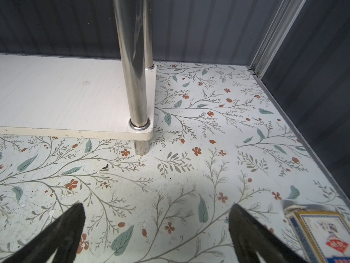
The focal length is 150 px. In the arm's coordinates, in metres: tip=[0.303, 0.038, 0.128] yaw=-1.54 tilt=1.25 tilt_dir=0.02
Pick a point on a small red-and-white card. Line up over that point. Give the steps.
Small red-and-white card: at (327, 234)
Where the gripper would land: (154, 246)
Gap right in the image ≈ 0.210 m
Gap up in the image ≈ 0.014 m
Image right, in the arm's axes = (cos(yaw), sin(yaw)) = (cos(-1.54), sin(-1.54)) = (0.031, -1.000)
Image up, in the arm's axes = (-sin(yaw), cos(yaw)) = (1.000, 0.031)
Move = gap right × image right + gap up × image up = 0.210 × (0.031, -1.000) + 0.014 × (1.000, 0.031) = (0.021, -0.210) m
Goal = tip + move = (0.303, 0.038) + (0.021, -0.210) = (0.324, -0.172) m
Distance to move = √(0.021² + (-0.210)²) = 0.211 m
Lined up before the move (within 0.02 m)? 0.211 ≥ 0.02, so no
